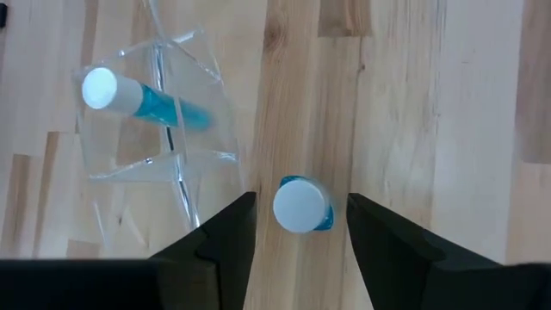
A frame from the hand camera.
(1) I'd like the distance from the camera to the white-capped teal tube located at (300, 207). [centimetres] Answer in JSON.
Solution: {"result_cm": 11.5}
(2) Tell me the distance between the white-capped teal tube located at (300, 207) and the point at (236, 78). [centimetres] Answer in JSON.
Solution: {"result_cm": 14.5}
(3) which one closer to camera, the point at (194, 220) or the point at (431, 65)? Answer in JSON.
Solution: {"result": "point at (431, 65)"}
